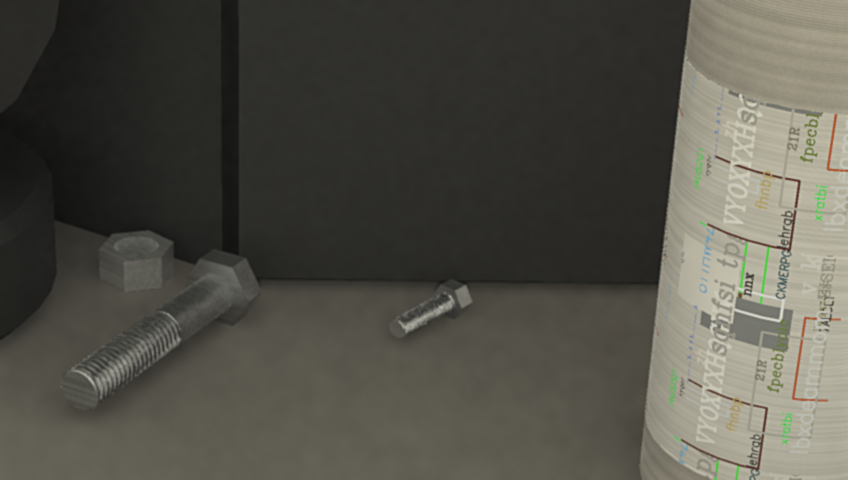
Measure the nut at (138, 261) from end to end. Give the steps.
Real size ≈ 2.2 cm
Edges: (99, 261), (173, 261)
Apparent size = 173 - 99 = 74 px
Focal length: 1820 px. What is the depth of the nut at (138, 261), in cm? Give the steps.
Depth = focal length * real size / apparent size = 1820 * 2.2 / 74 = 54.1 cm
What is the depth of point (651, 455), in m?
0.447
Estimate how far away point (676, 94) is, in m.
0.521
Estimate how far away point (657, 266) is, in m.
0.545
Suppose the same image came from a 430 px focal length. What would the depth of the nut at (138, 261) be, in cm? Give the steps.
Depth = focal length * real size / apparent size = 430 * 2.2 / 74 = 12.8 cm
